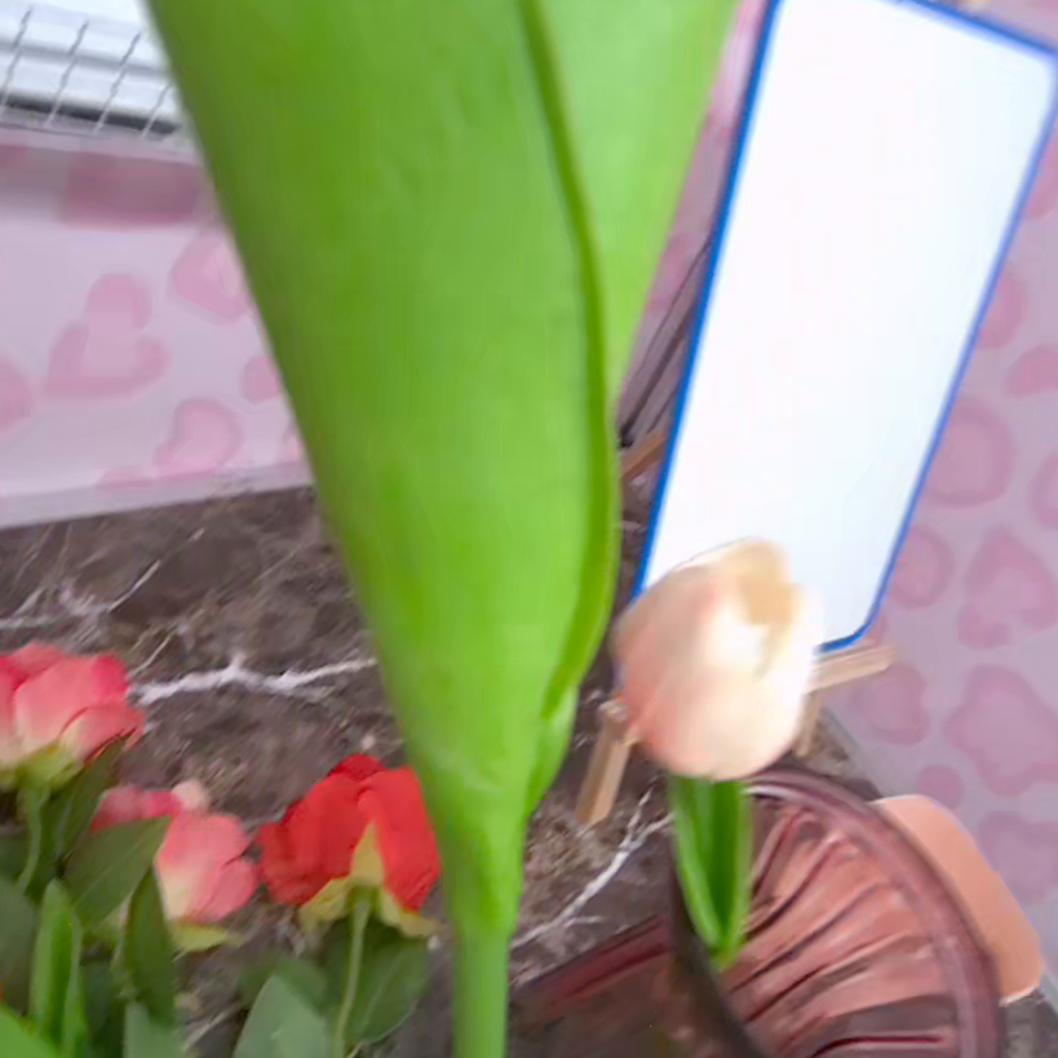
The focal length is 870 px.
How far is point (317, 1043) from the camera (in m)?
0.341
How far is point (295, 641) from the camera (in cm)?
49.6
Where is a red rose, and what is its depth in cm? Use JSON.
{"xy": [368, 793], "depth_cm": 38.4}
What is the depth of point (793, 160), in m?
0.347
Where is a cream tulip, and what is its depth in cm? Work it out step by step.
Position in the image: (722, 632)
Opposite edges: (694, 560), (754, 771)
Apparent size = √((754 − 694)² + (771 − 560)²) = 219 px
Real size ≈ 3.7 cm
Distance from the camera = focal length × real size ÷ apparent size = 870 × 3.7 ÷ 219 = 14.7 cm
